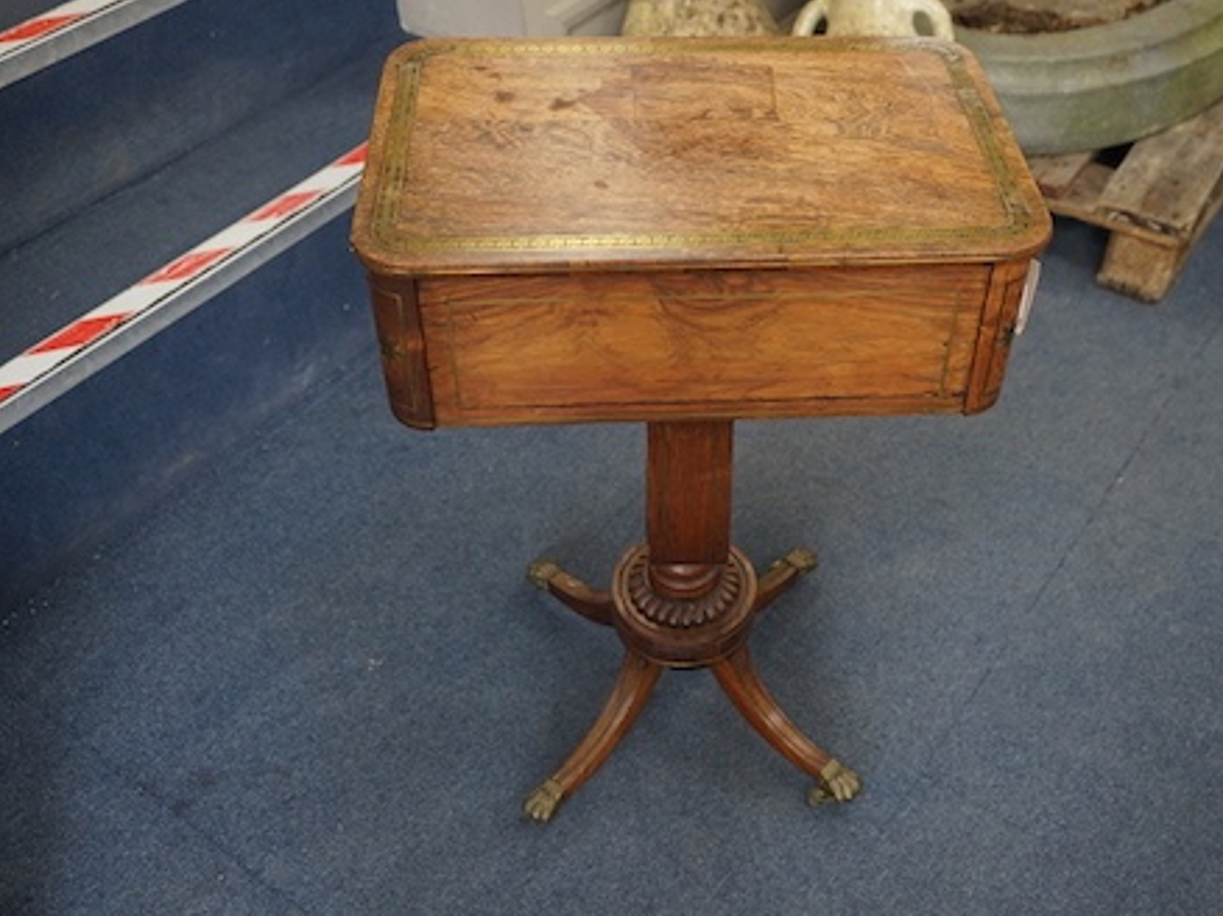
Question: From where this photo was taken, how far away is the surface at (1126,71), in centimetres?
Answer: approximately 268.9 cm

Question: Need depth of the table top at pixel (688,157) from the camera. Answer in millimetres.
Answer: approximately 1559 mm

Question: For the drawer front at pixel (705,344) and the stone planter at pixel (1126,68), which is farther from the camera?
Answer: the stone planter

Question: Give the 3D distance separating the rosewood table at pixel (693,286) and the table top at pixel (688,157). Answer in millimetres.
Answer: approximately 129 mm

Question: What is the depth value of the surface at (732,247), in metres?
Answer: approximately 1.467 m

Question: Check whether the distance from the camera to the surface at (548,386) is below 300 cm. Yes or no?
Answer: yes

